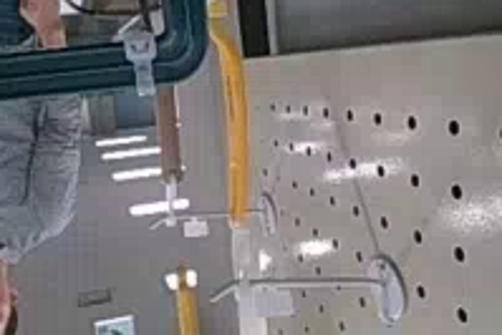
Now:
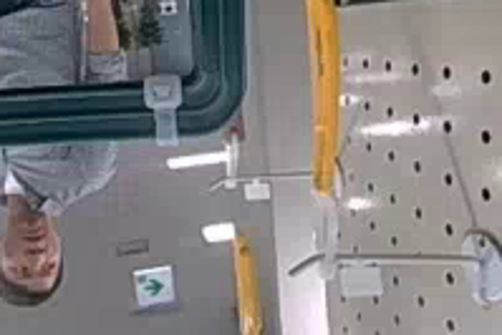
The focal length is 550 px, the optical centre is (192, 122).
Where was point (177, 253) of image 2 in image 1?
[137, 301]
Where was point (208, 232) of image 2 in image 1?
[170, 280]
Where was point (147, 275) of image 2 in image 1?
[108, 326]
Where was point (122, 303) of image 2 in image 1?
out of view
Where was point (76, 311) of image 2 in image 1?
out of view
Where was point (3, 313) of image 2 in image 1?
out of view
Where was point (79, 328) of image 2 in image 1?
out of view
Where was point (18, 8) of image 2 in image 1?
out of view
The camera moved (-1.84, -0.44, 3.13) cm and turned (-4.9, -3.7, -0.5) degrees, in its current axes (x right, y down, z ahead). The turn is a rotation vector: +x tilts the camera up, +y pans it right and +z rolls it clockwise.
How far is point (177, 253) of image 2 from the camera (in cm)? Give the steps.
In image 1: (137, 301)
Lens distortion: small
With the camera's turn undone = (137, 301) rotated by (4.9, 3.7, 0.5) degrees = (172, 249)
Parallax in x = 172 - 177 = -5 px, too small to triangulate
Estimated depth ≈ 339.6 cm
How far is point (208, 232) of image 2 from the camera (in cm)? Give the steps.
In image 1: (170, 280)
Lens distortion: small
With the camera's turn undone = (170, 280) rotated by (4.9, 3.7, 0.5) degrees = (204, 230)
Parallax in x = 204 - 208 = -4 px, too small to triangulate
Estimated depth ≈ 345.9 cm
